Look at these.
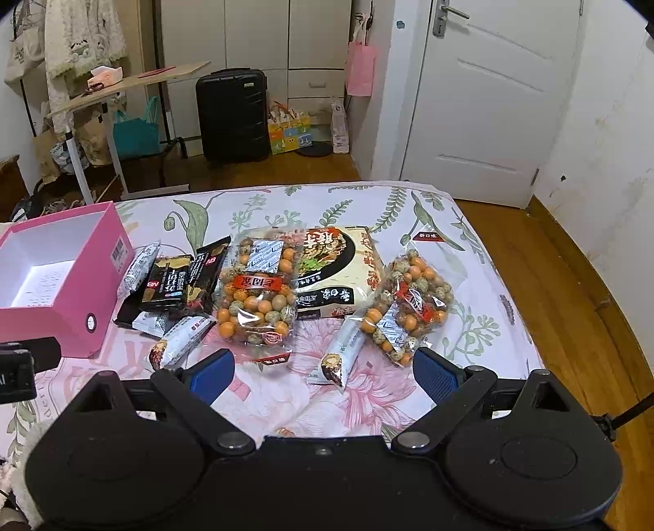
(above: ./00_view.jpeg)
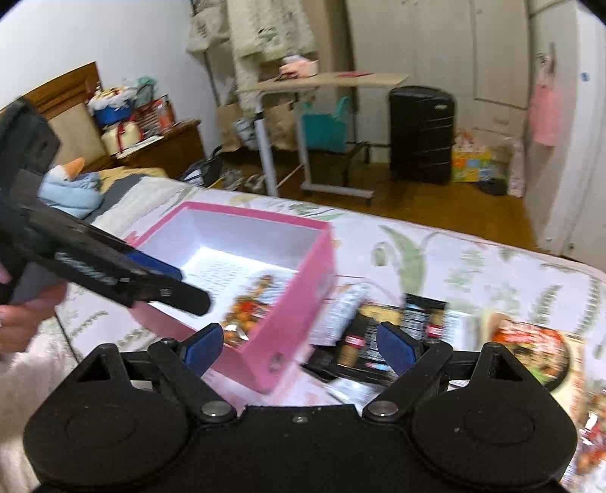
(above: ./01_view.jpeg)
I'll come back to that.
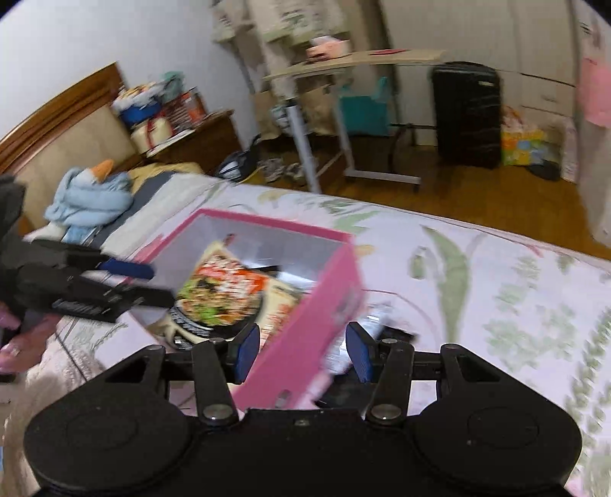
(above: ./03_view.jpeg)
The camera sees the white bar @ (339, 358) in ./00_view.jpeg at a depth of 31.1 centimeters.
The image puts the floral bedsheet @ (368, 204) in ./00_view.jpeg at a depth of 54.9 centimeters.
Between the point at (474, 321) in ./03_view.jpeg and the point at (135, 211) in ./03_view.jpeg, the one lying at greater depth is the point at (135, 211) in ./03_view.jpeg.
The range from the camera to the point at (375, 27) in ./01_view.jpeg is 110.6 centimeters.
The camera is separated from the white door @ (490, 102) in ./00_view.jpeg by 104.5 centimeters.
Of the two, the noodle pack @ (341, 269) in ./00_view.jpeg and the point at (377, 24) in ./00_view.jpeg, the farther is the point at (377, 24) in ./00_view.jpeg.
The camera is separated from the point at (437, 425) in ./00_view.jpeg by 6.1 centimeters.
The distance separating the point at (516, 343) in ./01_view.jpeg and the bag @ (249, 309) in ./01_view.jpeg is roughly 34.3 centimeters.
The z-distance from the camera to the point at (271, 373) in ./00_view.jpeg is 31.9 centimeters.
